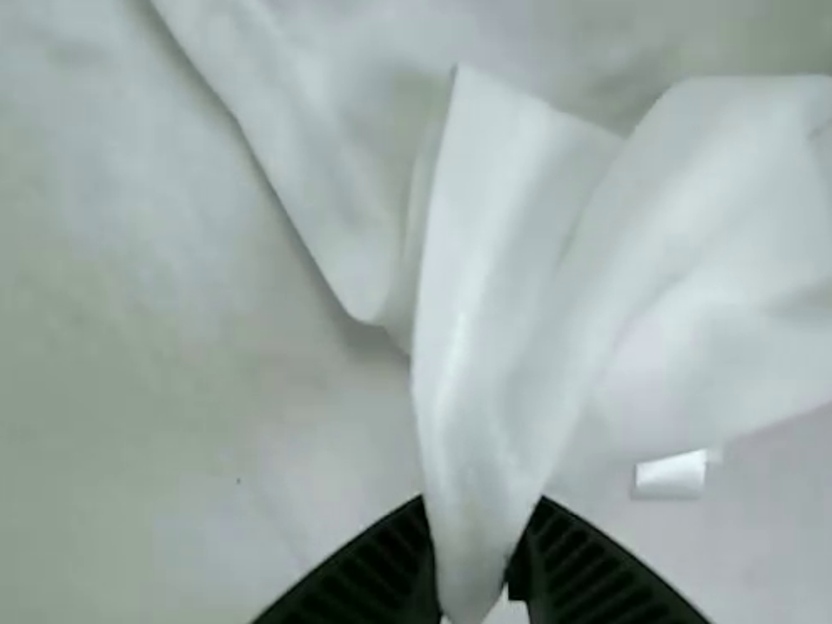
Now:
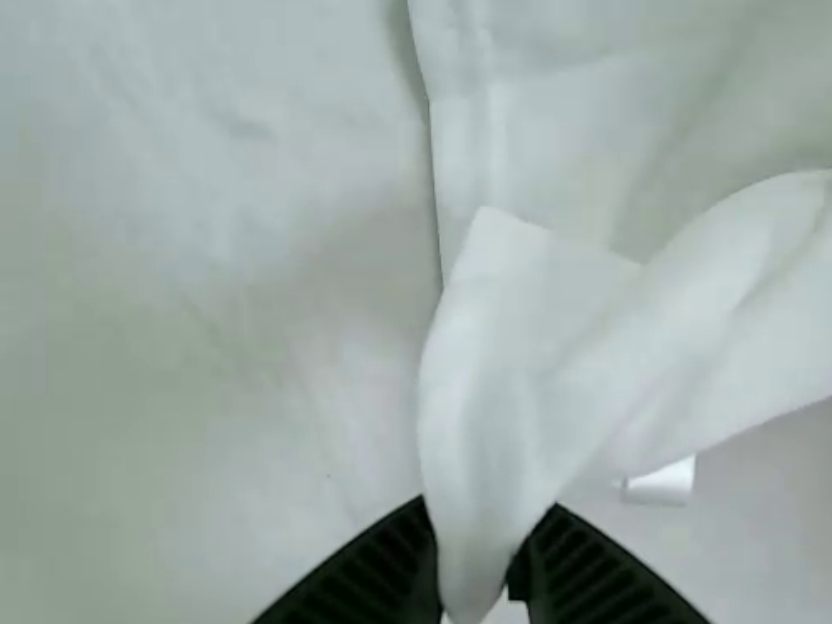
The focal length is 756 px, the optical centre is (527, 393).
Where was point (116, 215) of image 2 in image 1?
out of view
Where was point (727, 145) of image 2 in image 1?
[696, 35]
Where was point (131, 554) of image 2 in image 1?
[27, 583]
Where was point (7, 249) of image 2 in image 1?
out of view
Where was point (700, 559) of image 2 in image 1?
[690, 544]
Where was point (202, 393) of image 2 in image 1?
[78, 393]
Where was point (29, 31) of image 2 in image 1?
out of view
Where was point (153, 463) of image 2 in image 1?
[34, 479]
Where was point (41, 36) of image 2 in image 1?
out of view
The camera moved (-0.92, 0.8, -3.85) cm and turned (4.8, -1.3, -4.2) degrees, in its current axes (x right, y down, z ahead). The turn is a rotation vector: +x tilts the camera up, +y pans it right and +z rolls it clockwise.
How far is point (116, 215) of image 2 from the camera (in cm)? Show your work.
Match in image 1: out of view, so can't triangulate
Depth by eye ≈ 22.2 cm
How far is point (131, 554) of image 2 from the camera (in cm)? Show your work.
Match in image 1: (27, 583)
Lens distortion: small
Without the rotation = (27, 583) rotated by (-4.8, 1.3, 4.2) degrees = (25, 611)
Shift in x = 25 - 131 = -106 px
Pixels from centre = 25 - 527 = -502 px
Depth = (focal length · move right - pixels from centre · move ahead) / shift = (756 · (-0.92) - (-502) · (-3.85)) / (-106) = (-695.52 - 1932.7) / (-106) = -2628.22 / (-106) = 24.8 cm
